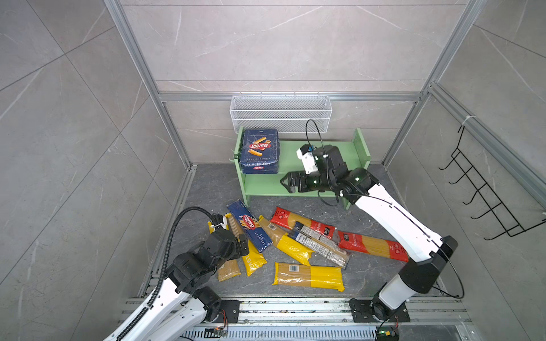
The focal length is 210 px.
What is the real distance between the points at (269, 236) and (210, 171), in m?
0.541
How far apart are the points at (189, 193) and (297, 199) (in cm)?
57.2
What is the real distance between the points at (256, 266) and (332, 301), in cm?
31.9
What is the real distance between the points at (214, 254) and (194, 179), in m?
0.731
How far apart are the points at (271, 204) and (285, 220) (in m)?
0.123
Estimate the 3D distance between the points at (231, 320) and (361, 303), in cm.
47.5
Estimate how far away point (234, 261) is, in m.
0.839
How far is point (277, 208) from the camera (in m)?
1.028
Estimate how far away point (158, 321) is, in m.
0.448
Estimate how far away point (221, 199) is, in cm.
107.3
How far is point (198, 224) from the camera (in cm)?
98.7
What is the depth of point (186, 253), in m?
0.512
